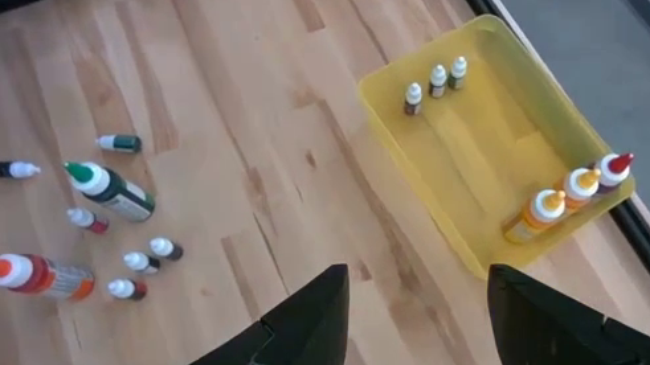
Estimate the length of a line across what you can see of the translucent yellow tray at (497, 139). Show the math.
Physical size: about 25.2 cm
Edge pixels: (428, 44), (560, 239)
Size in pixels = sqrt((560 - 428)^2 + (239 - 44)^2) = 235 px
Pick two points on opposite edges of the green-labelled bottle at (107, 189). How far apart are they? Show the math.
Physical size: about 3.1 cm
Edge pixels: (100, 203), (116, 174)
Size in pixels = sqrt((116 - 100)^2 + (203 - 174)^2) = 33 px
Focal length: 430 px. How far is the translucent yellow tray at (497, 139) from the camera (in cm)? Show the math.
Distance from the camera = focal length * physical size / size in pixels = 430 * 25.2 / 235 = 46.1 cm
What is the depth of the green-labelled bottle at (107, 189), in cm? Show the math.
Distance from the camera = focal length * physical size / size in pixels = 430 * 3.1 / 33 = 40.4 cm
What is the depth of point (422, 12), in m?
0.57
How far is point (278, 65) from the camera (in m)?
0.54
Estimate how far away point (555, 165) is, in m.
0.50
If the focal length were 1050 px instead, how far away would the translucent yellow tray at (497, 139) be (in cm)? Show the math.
Distance from the camera = focal length * physical size / size in pixels = 1050 * 25.2 / 235 = 112.6 cm
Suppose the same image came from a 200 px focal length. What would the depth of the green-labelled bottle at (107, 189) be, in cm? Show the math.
Distance from the camera = focal length * physical size / size in pixels = 200 * 3.1 / 33 = 18.8 cm
